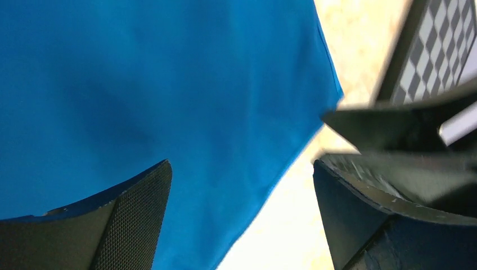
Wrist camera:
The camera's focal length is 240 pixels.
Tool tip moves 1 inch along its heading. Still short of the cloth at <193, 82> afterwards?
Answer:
yes
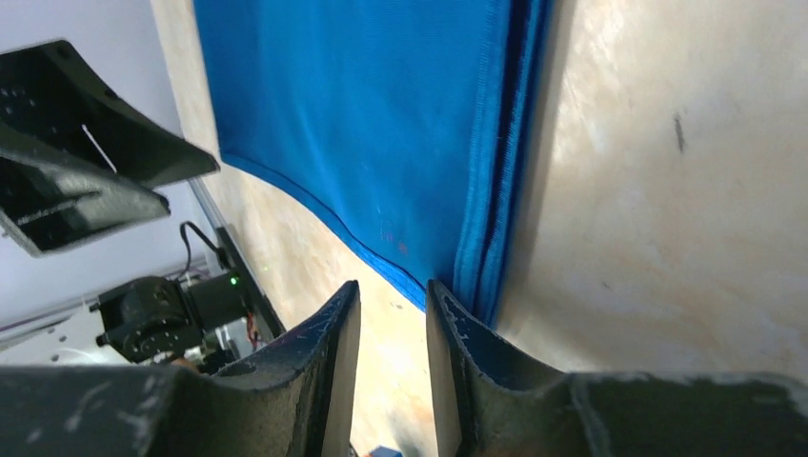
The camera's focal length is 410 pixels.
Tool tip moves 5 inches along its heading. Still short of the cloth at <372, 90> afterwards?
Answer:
no
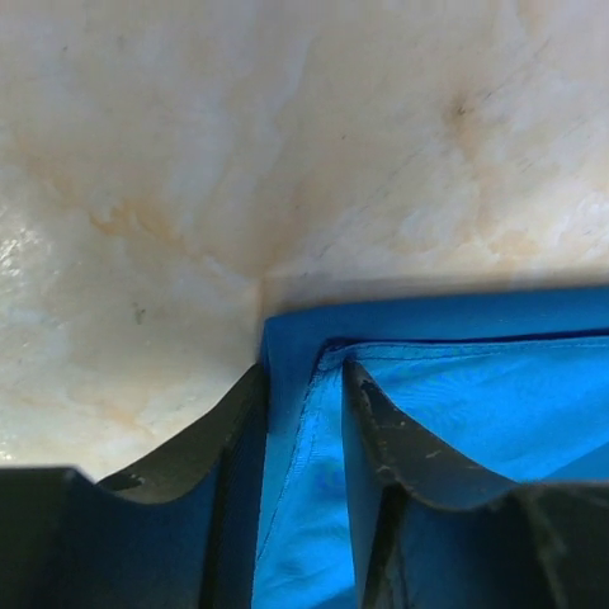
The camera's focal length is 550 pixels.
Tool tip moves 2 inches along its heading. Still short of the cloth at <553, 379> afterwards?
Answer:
no
